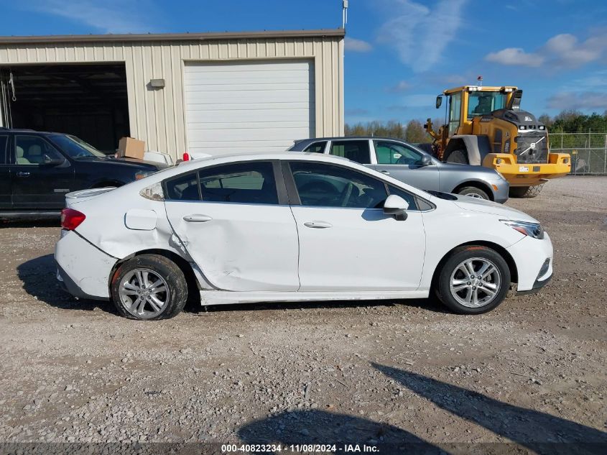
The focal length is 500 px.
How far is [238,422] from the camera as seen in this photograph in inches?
120

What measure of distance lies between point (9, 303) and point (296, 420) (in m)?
3.79

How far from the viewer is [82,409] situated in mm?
3186

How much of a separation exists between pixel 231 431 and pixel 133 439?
563 mm

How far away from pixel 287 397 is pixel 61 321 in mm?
2616

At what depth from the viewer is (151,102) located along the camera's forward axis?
45.4 feet

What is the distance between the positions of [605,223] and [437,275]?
272 inches

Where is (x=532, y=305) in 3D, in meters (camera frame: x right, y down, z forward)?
(2.34, 0.79, 5.08)

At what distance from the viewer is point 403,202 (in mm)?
4582

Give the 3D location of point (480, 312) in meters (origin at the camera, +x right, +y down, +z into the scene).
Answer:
(1.72, 0.82, 4.81)

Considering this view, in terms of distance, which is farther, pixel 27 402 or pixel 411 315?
pixel 411 315

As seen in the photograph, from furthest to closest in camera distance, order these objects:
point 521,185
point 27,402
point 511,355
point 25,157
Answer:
point 521,185 > point 25,157 > point 511,355 > point 27,402

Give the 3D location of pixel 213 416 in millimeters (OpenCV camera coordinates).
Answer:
(-561, 1180, 3102)

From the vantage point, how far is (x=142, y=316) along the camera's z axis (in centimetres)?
468

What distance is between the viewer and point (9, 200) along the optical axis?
29.7 ft

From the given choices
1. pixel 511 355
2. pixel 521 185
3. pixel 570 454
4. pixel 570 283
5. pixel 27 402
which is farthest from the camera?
pixel 521 185

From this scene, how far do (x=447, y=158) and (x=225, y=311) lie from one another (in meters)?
11.5

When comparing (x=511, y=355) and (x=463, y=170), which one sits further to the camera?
(x=463, y=170)

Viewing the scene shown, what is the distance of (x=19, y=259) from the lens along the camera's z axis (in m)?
7.12

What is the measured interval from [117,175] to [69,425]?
6691 millimetres

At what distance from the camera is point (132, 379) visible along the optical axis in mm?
3566

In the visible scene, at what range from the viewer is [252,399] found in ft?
10.8

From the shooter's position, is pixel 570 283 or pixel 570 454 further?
pixel 570 283
